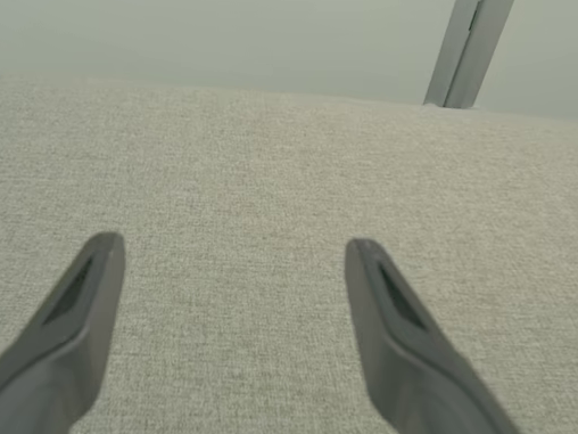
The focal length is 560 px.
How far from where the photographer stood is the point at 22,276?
8.96 inches

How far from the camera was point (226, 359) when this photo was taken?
212 millimetres

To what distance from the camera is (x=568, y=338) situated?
25.0cm

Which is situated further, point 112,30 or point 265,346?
point 112,30

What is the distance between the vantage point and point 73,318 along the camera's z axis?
0.257 feet

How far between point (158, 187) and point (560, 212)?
0.740 ft

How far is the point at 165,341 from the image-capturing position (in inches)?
8.39

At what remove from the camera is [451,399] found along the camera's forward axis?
71 mm

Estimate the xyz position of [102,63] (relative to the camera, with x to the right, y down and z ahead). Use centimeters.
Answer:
(-23.3, -19.4, 67.7)

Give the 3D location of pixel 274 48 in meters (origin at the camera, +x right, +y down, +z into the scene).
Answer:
(-0.019, -0.210, 0.697)

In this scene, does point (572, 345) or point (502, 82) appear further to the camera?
point (502, 82)

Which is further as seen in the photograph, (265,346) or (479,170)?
(479,170)

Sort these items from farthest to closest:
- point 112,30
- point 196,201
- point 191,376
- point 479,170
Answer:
point 112,30 > point 479,170 > point 196,201 > point 191,376

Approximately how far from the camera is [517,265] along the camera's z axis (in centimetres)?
28.6

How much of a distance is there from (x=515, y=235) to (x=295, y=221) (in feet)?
0.383

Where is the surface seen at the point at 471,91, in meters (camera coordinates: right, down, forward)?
(0.238, -0.165, 0.770)

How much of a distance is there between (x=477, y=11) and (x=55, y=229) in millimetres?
622

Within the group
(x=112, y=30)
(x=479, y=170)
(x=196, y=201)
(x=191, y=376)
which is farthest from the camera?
(x=112, y=30)

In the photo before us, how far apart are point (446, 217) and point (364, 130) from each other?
0.345 feet

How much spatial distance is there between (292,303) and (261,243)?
0.133 ft

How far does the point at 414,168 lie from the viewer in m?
0.351

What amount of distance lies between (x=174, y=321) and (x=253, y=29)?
1.749ft

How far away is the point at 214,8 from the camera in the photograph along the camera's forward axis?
659mm
